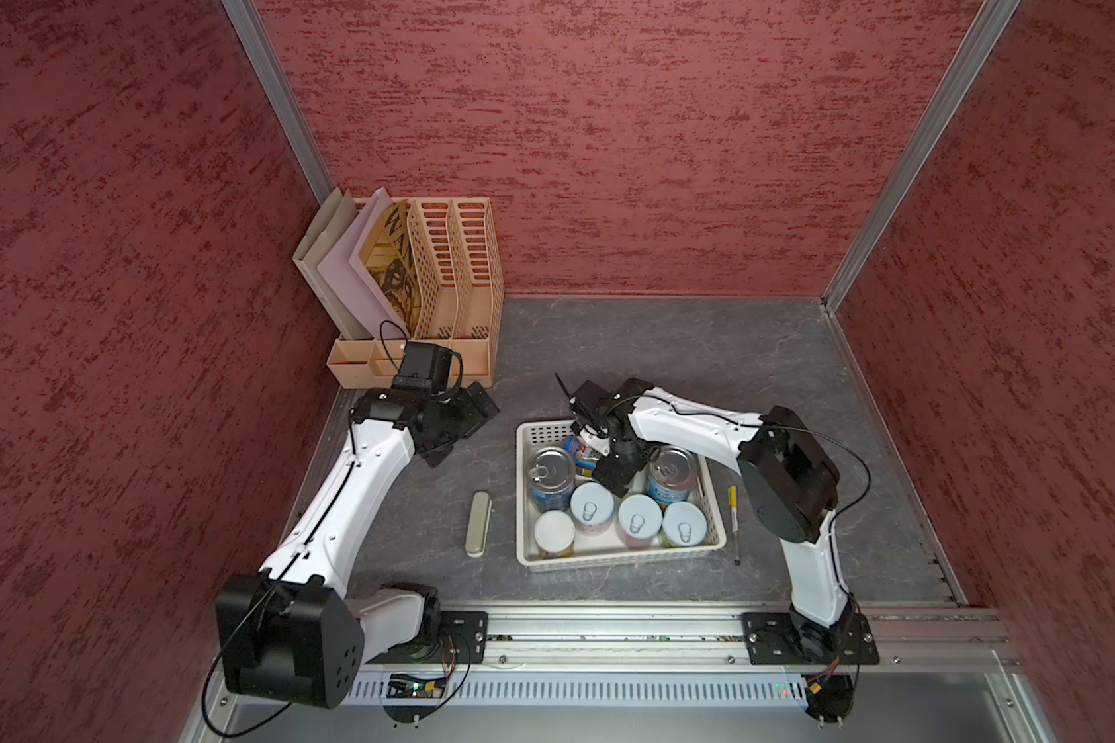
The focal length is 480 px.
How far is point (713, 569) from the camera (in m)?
0.825
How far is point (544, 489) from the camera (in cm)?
79.8
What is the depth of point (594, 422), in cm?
76.5
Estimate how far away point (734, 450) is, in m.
0.537
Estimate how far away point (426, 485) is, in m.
0.916
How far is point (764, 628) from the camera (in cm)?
75.8
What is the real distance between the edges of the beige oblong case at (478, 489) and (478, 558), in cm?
11.2
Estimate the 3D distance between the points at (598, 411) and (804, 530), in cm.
30.2
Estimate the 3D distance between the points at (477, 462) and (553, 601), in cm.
29.2
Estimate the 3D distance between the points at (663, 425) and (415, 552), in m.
0.524
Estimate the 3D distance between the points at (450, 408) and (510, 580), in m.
0.325
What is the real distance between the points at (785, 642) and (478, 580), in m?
0.499
